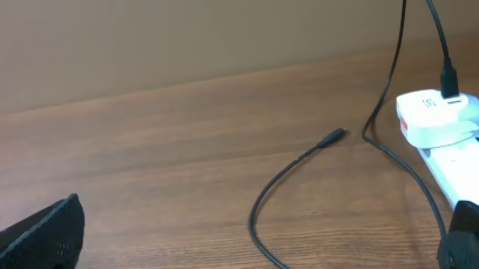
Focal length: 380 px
**How far apart sideways are the gripper tips and the white plug at (x=440, y=121), and in what direction?**
Right by 15.0 cm

**find the forward offset of the white plug at (x=440, y=121) from the fingertips along the gripper's axis**
Approx. 21.4 cm

